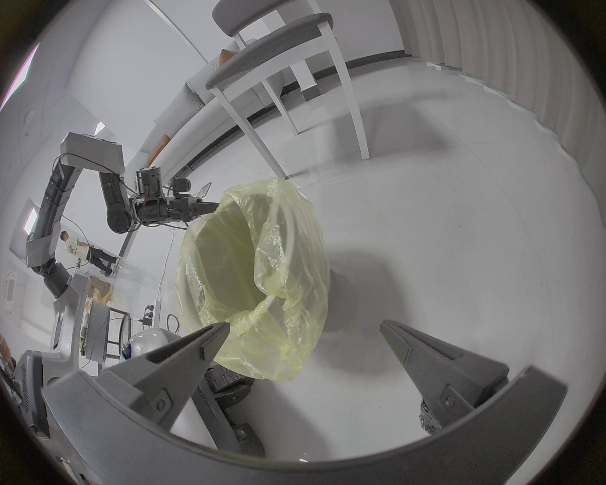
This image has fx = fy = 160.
> Which is closer: the point at (386,218), the point at (225,178)? Reply in plain English.
That would be the point at (386,218).
> For the point at (220,122) and the point at (384,291), whose distance to the camera is larger? Reply in plain English.
The point at (220,122) lies farther out.
> Estimate how far from the lens the point at (414,251) is. Give it in mm. Reply in plain English.
315 mm or so.
> please estimate depth for the point at (154,250)
Give it in mm. Reply in plain English.
The point at (154,250) sits about 1078 mm away.
> What's the z-distance of the point at (333,349) from the camera, in mm? Reply in plain English.
Depth: 309 mm.
> Give me the direct distance from the point at (386,218) to the point at (220,122). Give it in mm. Reply in plain English.
About 1478 mm.
> dist the point at (384,291) to the point at (333,349), in mm? Reply in plain English.
Roughly 166 mm in a straight line.
